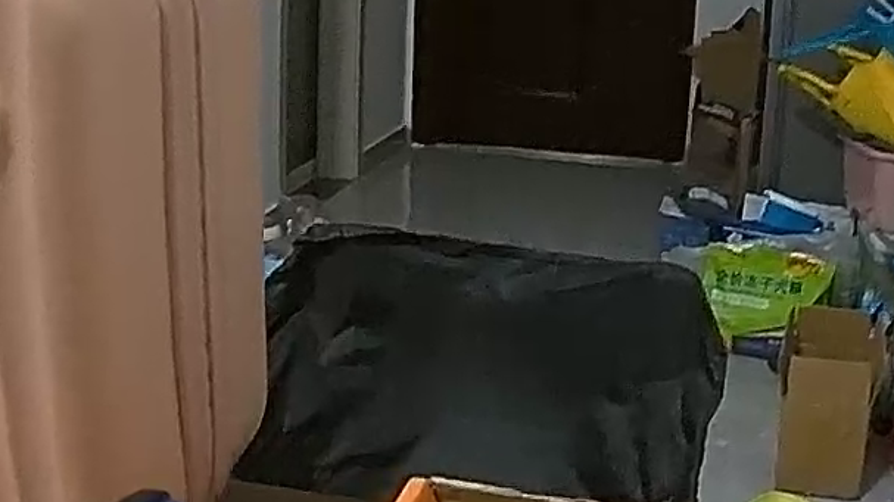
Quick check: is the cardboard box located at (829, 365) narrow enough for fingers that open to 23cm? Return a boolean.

True

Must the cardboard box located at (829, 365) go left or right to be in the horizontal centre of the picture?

Left

